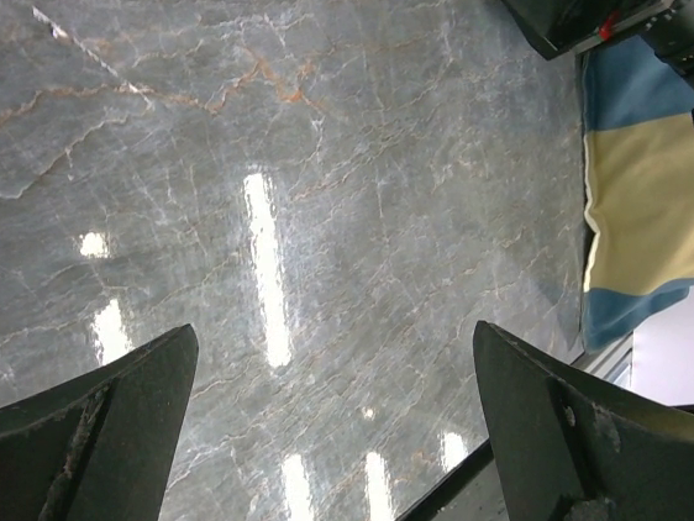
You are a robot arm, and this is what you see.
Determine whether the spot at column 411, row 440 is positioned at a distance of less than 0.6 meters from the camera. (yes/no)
yes

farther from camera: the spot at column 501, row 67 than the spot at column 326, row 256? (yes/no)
yes

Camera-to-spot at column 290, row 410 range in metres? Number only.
0.269

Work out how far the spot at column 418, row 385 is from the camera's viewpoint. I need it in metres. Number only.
0.357

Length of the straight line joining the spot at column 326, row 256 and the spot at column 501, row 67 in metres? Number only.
0.246

